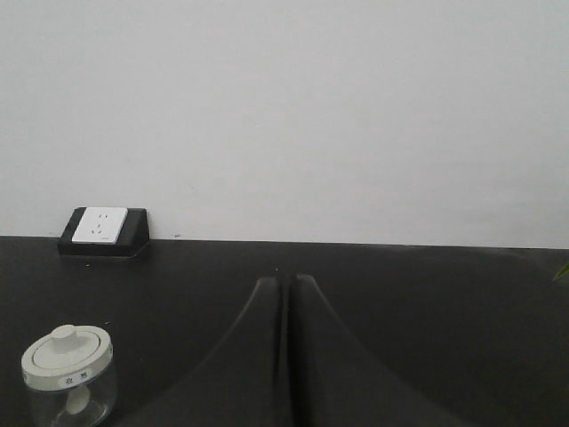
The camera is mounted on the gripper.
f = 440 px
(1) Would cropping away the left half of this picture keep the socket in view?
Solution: No
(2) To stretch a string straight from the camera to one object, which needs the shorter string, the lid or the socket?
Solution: The lid
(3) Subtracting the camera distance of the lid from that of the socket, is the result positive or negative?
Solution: Positive
